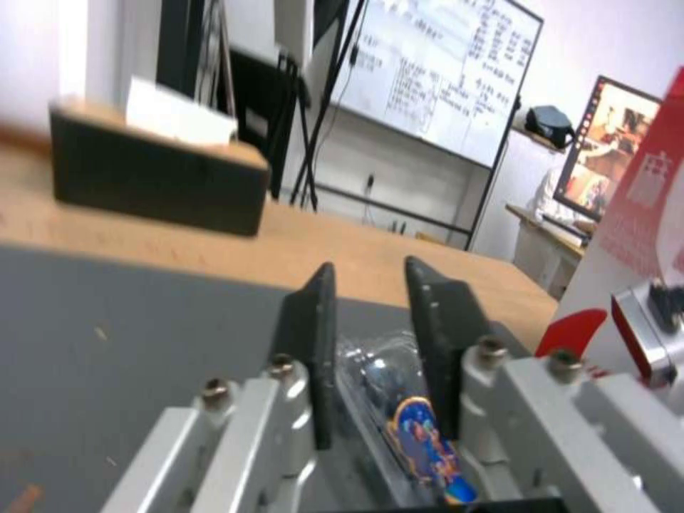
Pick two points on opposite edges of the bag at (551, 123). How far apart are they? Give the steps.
True span ≈ 22.7 cm
Edges: (544, 137), (559, 111)
Span in pixels = √((559 - 544)² + (137 - 111)²) = 30 px
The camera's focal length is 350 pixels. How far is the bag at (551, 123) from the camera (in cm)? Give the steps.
Depth = focal length · true span / span in pixels = 350 · 22.7 / 30 = 264.8 cm
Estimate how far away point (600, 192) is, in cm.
132.8
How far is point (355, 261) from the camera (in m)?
0.537
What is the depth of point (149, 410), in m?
0.230
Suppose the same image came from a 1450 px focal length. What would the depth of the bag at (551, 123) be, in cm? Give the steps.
Depth = focal length · true span / span in pixels = 1450 · 22.7 / 30 = 1097.2 cm
